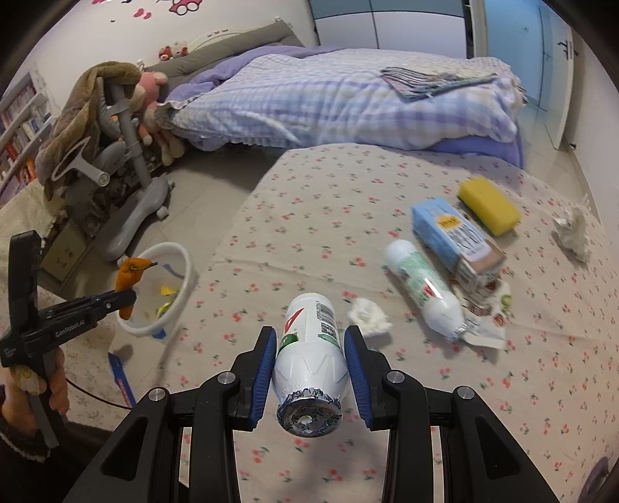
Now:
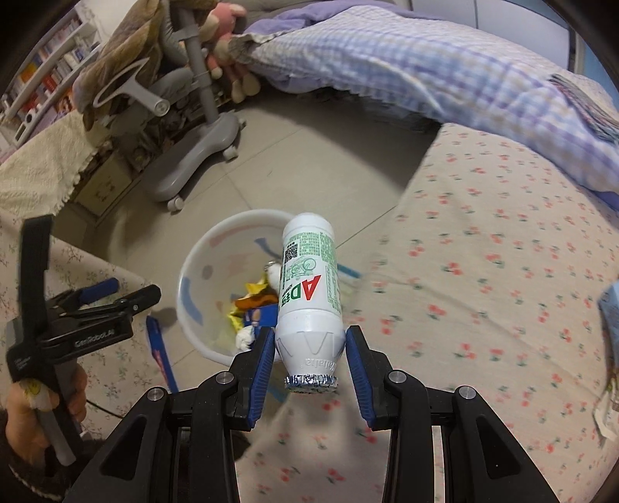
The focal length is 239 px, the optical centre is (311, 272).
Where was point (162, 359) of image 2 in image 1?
[124, 386]
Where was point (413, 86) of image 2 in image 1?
[276, 128]
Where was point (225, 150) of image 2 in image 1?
[158, 210]
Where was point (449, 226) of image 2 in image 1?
[257, 221]
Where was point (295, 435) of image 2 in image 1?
[167, 360]
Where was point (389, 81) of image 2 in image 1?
[261, 128]
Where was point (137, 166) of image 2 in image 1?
[89, 233]
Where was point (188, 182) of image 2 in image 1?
[132, 241]
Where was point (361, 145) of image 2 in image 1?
hidden
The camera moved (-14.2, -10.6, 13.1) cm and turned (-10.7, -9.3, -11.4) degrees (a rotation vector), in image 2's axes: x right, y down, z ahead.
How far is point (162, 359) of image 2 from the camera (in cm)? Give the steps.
Same point in image 1: (124, 386)
Lens distortion: too large to triangulate
Estimated depth ≈ 54.1 cm
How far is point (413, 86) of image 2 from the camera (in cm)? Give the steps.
Same point in image 1: (276, 128)
Lens distortion: too large to triangulate
Estimated depth ≈ 37.0 cm
